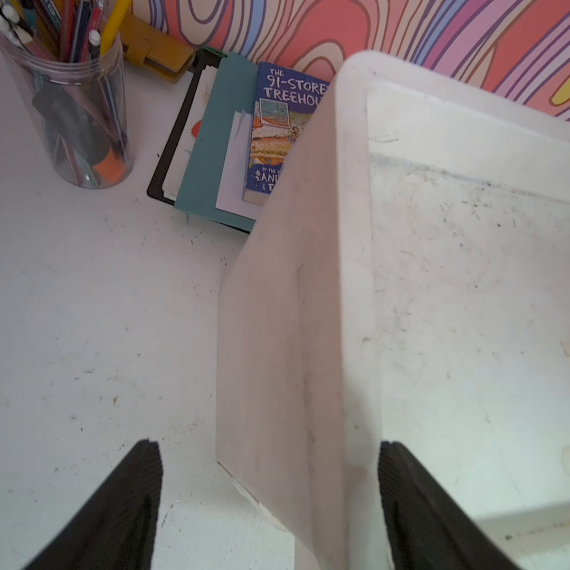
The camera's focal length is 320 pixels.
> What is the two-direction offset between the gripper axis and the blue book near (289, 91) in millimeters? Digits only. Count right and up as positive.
(+14, +106)
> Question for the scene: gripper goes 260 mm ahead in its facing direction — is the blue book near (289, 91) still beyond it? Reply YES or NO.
YES
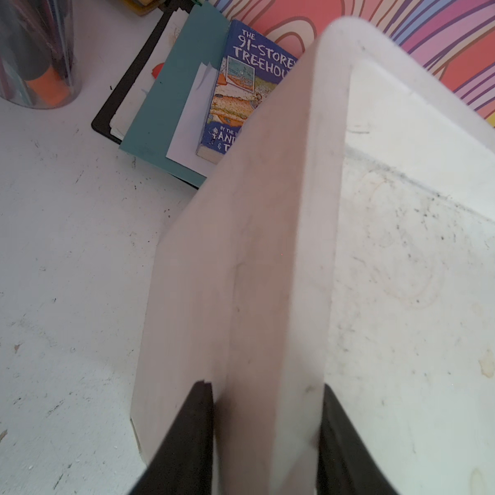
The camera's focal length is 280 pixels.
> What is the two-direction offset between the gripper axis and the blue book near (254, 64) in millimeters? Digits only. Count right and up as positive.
(-21, +121)
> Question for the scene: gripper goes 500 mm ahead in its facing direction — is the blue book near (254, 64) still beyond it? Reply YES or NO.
NO
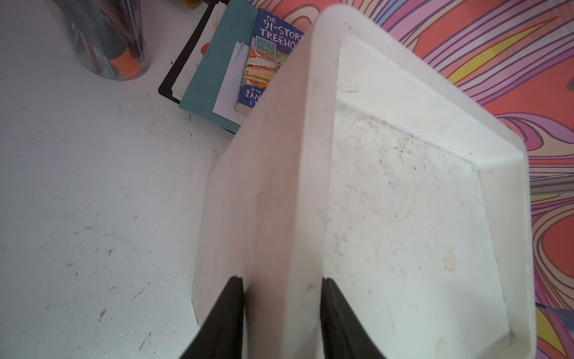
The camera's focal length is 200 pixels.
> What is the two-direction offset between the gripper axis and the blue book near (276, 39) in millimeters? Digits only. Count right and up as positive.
(-21, +131)
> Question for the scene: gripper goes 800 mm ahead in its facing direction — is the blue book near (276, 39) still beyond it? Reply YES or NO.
NO
